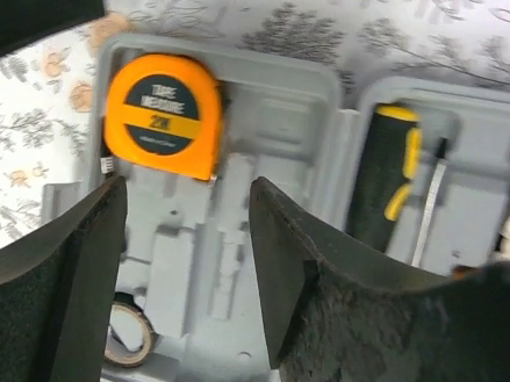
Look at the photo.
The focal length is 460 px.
Q1. What gripper opening do I need for the tape measure @ (163, 121)? No need to be exact.
A1. about 6 cm

Q2. Straight-line distance, the tape measure @ (163, 121) to the tool case @ (292, 135)? No need to be exact.
A2. about 6 cm

